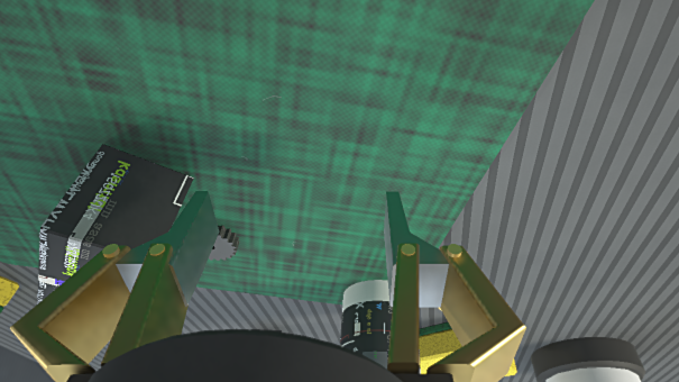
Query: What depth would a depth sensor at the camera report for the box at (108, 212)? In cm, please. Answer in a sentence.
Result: The distance between the lens and the box at (108, 212) is 17.0 centimeters.
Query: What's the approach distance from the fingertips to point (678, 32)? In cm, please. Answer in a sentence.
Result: Counting only the direction the gripper points, point (678, 32) is ahead of the jaw tips by 1.9 centimeters.
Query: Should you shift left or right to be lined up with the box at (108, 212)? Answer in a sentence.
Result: In the photo, the box at (108, 212) is found to the left of the gripper.
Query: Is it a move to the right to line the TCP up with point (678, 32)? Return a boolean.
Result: true
